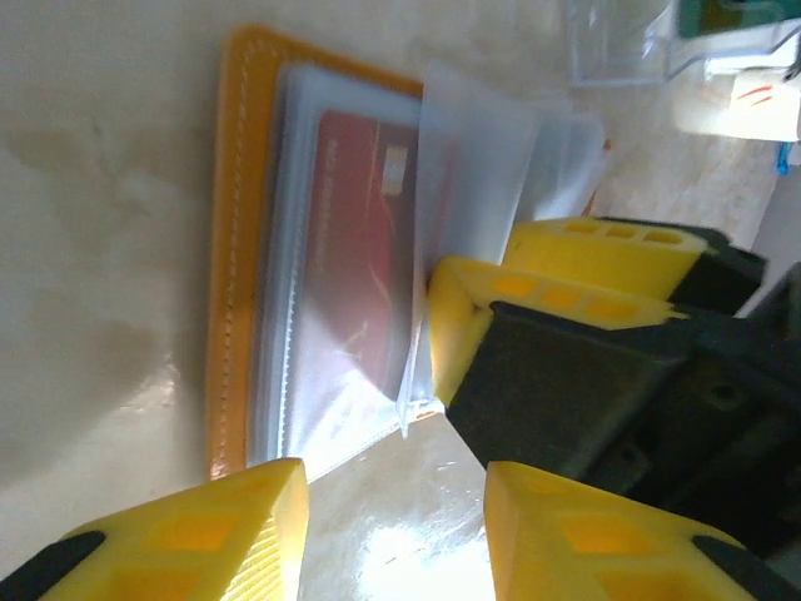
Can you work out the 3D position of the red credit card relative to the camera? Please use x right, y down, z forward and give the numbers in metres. (-0.008, -0.008, 0.119)
